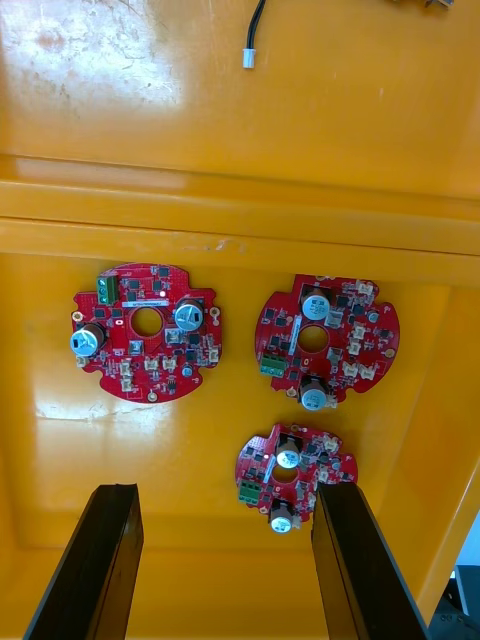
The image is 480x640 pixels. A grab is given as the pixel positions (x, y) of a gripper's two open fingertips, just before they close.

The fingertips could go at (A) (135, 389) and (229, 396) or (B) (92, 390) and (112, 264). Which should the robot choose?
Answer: B

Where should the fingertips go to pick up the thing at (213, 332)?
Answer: [[178, 403], [200, 280]]

